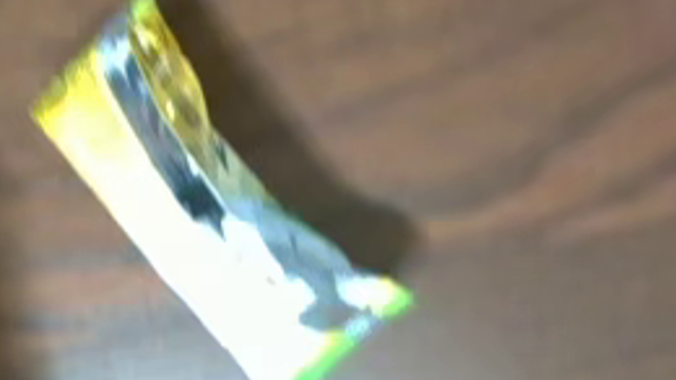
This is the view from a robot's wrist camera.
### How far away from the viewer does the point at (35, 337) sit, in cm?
26.2 cm.

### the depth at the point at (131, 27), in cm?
22.5 cm.

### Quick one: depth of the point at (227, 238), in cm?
22.1 cm.

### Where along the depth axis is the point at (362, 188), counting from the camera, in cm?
25.4 cm.

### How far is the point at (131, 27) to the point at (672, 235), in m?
0.158 m.

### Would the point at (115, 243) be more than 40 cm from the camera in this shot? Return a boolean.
False

